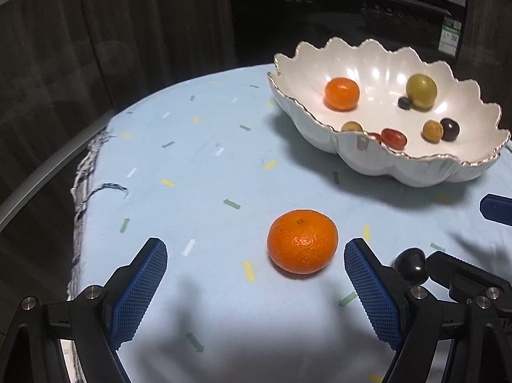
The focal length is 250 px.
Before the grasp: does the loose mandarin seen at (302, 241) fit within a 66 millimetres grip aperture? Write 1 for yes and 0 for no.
1
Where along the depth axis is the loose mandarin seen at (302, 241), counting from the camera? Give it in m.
The camera is 0.147 metres from the loose mandarin seen at (302, 241).
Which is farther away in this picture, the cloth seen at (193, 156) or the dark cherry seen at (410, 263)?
Farther: the cloth
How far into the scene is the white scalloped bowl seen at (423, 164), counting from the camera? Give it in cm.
About 15.0 centimetres from the camera.
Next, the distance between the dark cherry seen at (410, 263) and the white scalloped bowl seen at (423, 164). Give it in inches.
Just about 2.7 inches.
